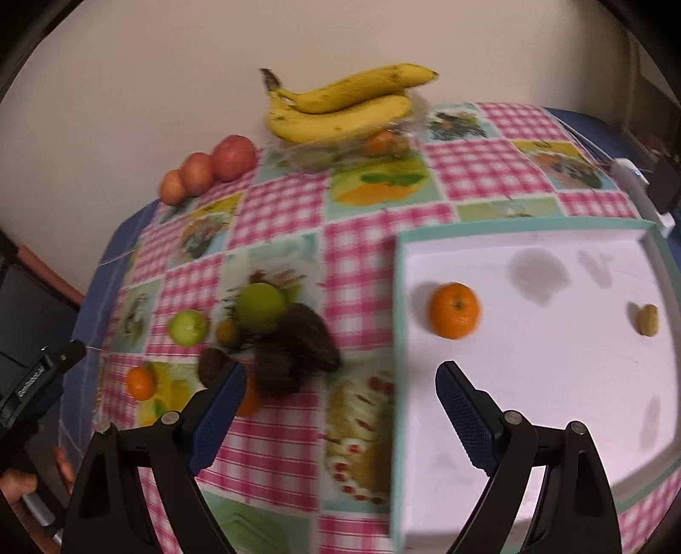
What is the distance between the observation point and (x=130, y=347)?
278mm

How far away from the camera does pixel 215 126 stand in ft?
1.22

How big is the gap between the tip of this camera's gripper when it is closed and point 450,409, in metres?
0.06

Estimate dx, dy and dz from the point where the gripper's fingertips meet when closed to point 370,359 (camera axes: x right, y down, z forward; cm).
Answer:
(2.1, 1.1, 5.2)

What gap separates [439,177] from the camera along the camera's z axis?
9.24 inches

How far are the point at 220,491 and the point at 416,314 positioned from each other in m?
0.22

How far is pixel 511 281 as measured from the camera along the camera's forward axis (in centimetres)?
16.7

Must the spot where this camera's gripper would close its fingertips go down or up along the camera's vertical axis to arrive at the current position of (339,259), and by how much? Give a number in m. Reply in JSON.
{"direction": "up", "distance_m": 0.066}

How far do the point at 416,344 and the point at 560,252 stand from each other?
0.497 feet

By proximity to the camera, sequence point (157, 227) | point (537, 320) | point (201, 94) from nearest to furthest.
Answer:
1. point (537, 320)
2. point (201, 94)
3. point (157, 227)

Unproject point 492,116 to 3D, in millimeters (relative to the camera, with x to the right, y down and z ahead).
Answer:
(229, -264, 273)

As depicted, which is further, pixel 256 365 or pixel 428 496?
pixel 256 365

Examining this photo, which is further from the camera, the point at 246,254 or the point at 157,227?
the point at 157,227

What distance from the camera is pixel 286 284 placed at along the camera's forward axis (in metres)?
0.24

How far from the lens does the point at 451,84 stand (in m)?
0.29

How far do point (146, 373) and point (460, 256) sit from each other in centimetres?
33.3

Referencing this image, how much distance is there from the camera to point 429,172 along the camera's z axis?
24.3 centimetres

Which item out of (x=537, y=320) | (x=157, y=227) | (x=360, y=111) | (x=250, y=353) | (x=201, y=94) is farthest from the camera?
(x=157, y=227)

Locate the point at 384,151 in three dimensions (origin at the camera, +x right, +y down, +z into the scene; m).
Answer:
(0.053, -0.164, 0.268)

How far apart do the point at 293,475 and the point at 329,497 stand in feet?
0.10

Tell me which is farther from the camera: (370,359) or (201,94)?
(201,94)

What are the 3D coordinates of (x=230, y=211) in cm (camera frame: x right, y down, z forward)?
(-15.0, -11.1, 32.4)

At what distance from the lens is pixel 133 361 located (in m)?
0.26

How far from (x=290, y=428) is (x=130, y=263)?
0.45 m

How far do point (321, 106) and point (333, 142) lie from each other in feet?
0.21

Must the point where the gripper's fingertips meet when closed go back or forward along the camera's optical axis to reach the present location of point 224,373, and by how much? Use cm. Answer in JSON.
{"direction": "back", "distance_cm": 3.5}

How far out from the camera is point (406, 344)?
0.525 ft
